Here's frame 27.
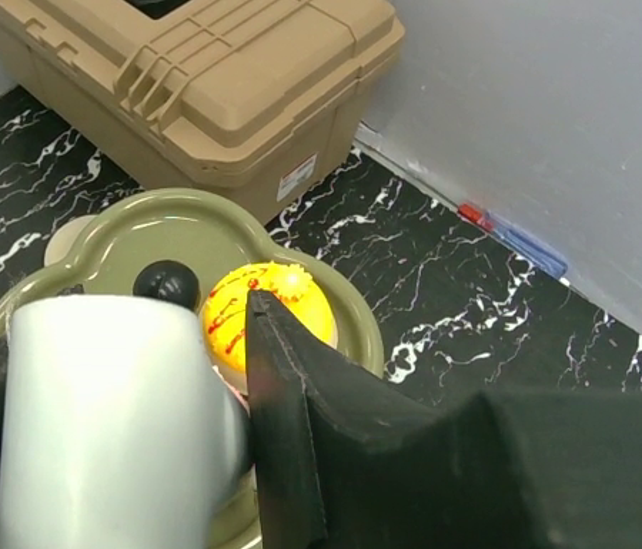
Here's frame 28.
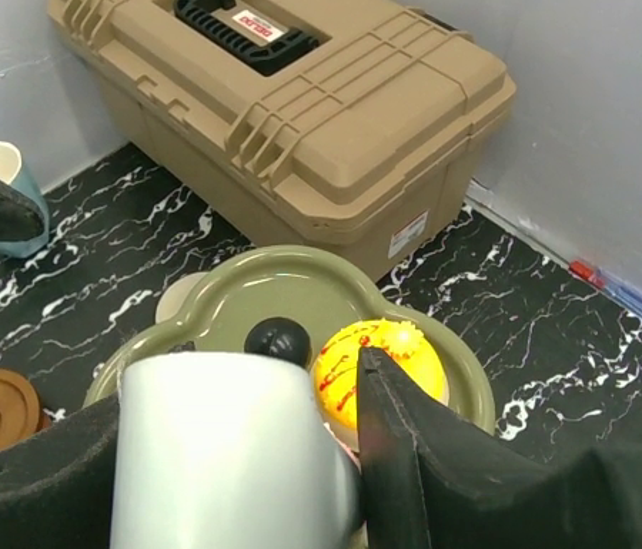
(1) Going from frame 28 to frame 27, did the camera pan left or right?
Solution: Right.
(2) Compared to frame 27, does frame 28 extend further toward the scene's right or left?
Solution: Left.
